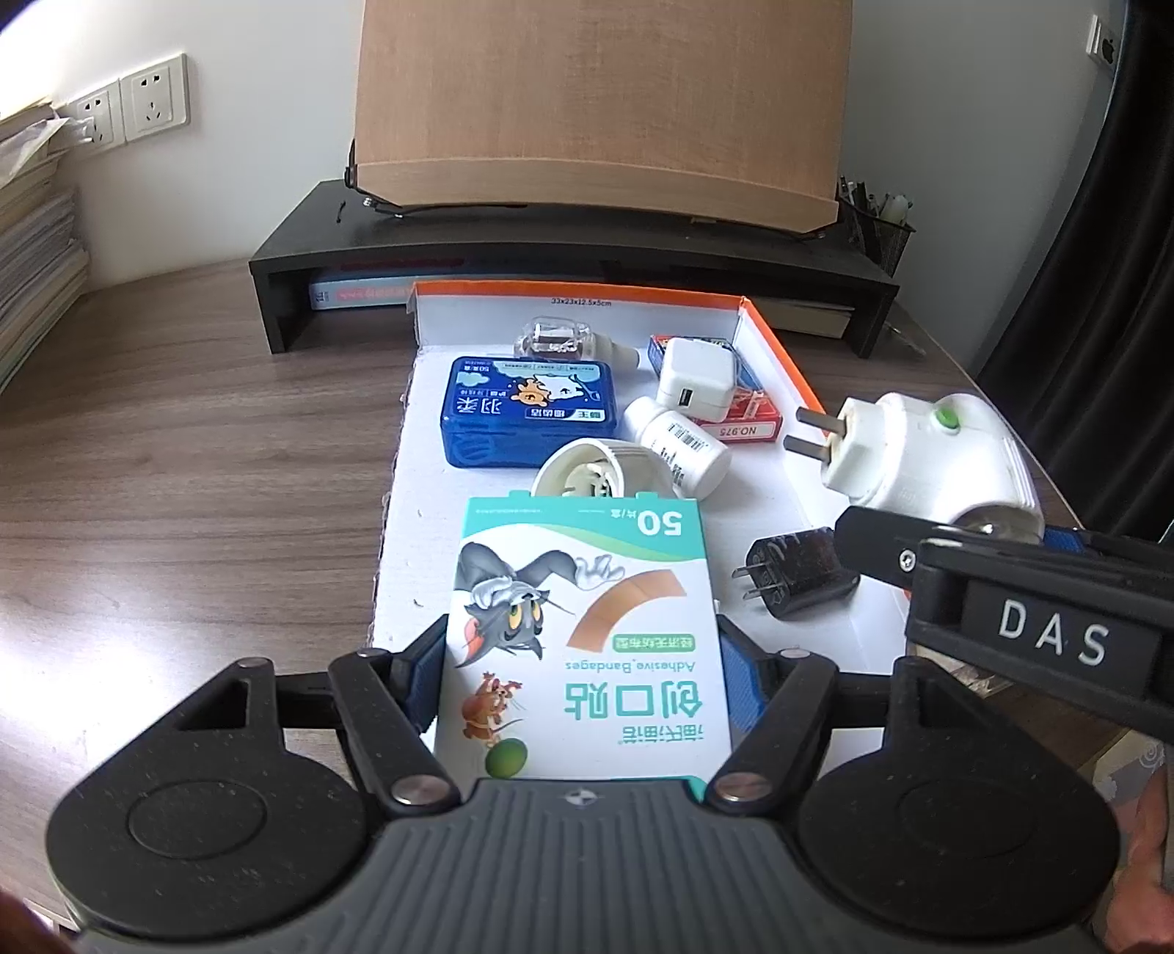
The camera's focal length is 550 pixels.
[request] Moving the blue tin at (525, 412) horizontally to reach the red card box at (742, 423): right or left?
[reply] right
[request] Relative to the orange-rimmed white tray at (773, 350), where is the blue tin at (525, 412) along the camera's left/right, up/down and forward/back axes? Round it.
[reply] 15 centimetres left, 5 centimetres down and 5 centimetres back
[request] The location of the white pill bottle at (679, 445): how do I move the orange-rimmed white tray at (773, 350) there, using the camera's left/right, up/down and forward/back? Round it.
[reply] 7 centimetres left, 7 centimetres down and 5 centimetres back
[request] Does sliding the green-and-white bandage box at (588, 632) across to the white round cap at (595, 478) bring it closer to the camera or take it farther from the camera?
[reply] farther
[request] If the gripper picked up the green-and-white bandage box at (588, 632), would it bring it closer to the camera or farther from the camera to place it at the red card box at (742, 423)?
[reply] farther
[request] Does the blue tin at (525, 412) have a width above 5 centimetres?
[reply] yes
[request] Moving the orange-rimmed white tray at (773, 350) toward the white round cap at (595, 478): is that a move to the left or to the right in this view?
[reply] left
